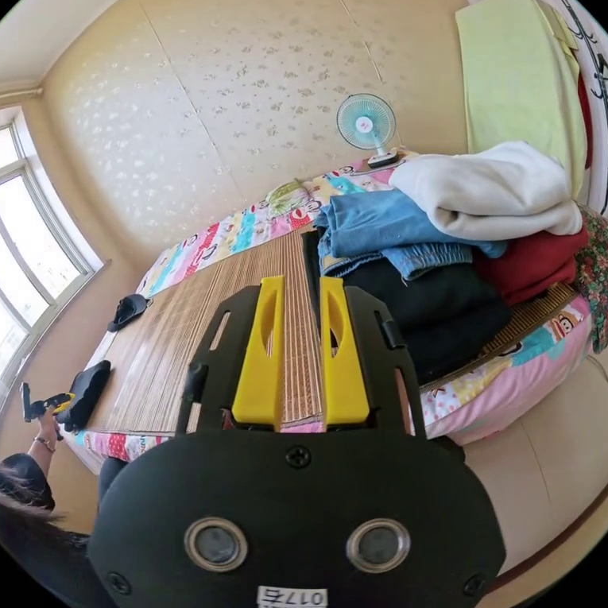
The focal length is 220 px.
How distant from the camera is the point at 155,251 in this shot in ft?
5.37

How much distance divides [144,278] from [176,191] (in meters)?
0.69

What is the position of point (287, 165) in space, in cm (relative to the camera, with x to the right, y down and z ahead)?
(-11.2, -93.9, 133.1)

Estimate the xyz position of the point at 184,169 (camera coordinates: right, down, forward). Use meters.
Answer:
(-0.855, -0.944, 1.266)

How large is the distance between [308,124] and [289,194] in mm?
531

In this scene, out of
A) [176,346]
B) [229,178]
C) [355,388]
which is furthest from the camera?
[229,178]

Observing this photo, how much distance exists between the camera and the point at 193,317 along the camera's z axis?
0.73 meters

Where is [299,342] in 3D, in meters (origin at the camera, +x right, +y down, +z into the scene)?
(-0.010, 0.085, 0.481)

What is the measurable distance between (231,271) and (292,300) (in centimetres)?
40.9

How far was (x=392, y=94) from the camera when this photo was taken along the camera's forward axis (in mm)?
988

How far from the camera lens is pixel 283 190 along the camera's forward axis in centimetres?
126.6

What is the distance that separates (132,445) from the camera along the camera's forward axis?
41.4cm

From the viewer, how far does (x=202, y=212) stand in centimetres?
148.9

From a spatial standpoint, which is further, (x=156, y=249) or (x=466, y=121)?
(x=156, y=249)

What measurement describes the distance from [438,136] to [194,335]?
1.94 m

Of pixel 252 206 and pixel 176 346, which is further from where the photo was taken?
pixel 252 206

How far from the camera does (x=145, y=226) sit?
4.895 ft

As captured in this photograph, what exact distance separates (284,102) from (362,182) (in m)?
0.76

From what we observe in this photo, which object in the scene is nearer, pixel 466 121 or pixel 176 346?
pixel 176 346

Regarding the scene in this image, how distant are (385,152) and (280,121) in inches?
27.98

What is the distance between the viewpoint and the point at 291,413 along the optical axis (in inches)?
14.38

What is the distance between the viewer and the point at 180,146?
3.785 feet

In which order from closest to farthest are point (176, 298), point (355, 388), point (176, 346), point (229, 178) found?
point (355, 388)
point (176, 346)
point (176, 298)
point (229, 178)
